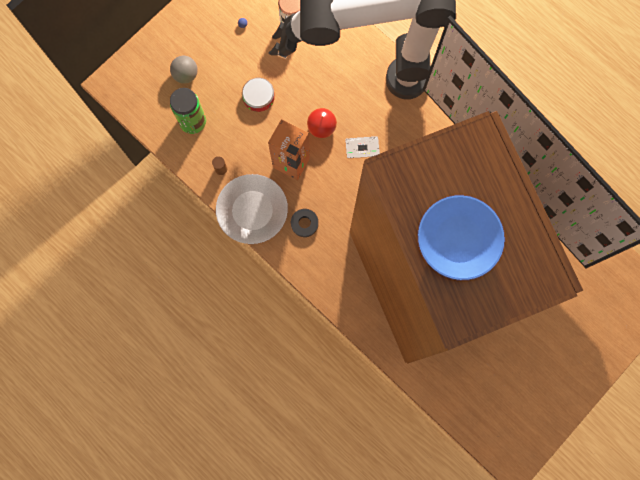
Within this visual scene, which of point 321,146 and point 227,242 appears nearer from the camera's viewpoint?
point 321,146

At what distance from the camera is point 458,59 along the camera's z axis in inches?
63.34

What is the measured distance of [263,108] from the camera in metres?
1.958

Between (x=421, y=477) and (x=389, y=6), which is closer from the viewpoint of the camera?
(x=389, y=6)

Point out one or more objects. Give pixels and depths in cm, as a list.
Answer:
- card (362, 147): 196.0 cm
- box (289, 149): 174.9 cm

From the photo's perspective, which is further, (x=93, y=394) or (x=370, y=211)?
(x=93, y=394)

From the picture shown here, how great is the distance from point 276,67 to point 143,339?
1228 millimetres

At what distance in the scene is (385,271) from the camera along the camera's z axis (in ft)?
5.194

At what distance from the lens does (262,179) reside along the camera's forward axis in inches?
75.67

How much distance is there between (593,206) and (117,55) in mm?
1277

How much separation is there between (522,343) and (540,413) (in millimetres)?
173

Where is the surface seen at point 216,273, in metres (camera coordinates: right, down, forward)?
(-0.387, 0.125, 2.790)

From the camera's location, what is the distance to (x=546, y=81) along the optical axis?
9.679ft

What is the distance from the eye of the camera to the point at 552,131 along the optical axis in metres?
1.482

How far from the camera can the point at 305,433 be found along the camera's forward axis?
267.5 centimetres

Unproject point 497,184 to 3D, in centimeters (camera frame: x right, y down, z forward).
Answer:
(31.6, -9.9, 132.9)

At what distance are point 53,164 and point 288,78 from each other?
50.85 inches

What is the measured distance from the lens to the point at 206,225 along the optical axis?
2827 mm
